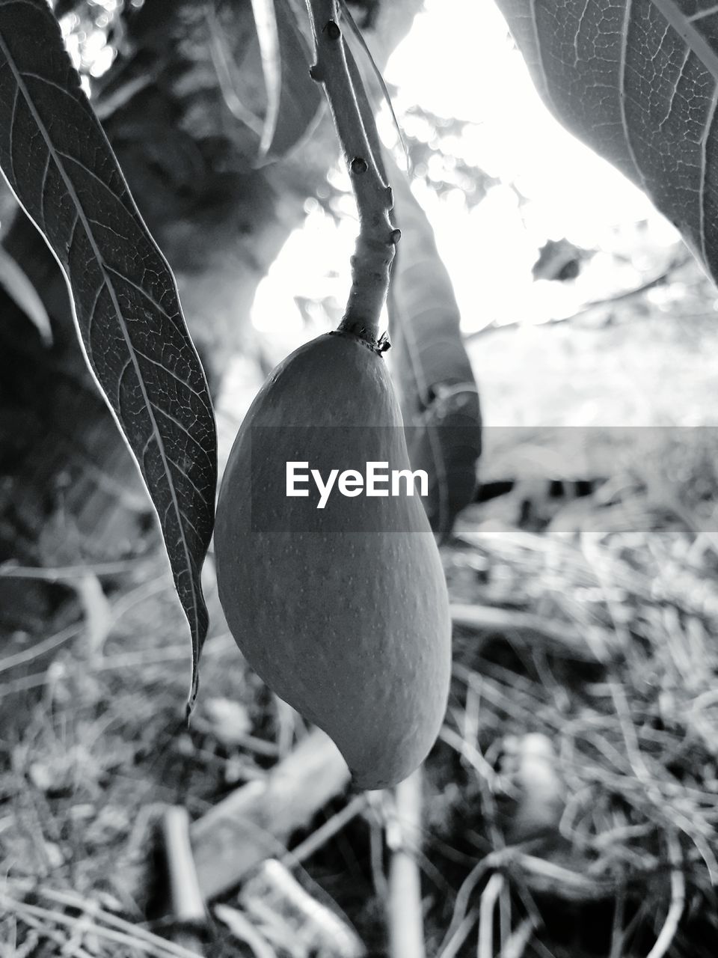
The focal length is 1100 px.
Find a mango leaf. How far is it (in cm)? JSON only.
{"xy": [425, 345], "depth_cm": 36.6}
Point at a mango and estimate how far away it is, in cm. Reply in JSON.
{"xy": [337, 563], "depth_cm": 23.4}
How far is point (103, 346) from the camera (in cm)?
25.4
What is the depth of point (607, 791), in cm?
50.6
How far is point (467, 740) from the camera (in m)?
0.52
